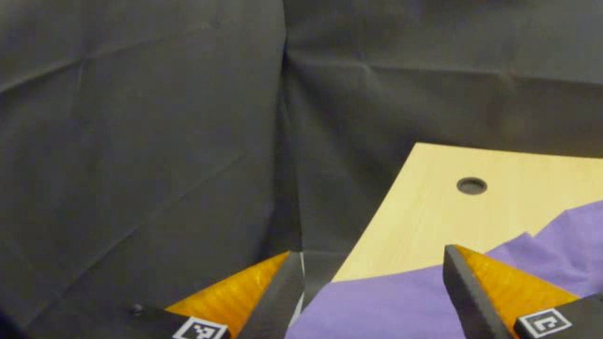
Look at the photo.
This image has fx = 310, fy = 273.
the spot at pixel (420, 125) depth estimate: 694 mm
lens-to-spot at pixel (184, 159) distance: 659 mm
the spot at pixel (419, 239) camera depth: 415 mm
the spot at pixel (419, 239)–the spot at pixel (316, 216) distance: 695 mm
the spot at pixel (303, 82) vs the spot at pixel (316, 216) nearer camera: the spot at pixel (303, 82)
the spot at pixel (376, 81) depth value: 705 mm
real distance the spot at pixel (330, 62) to the spot at pixel (184, 159): 476 mm
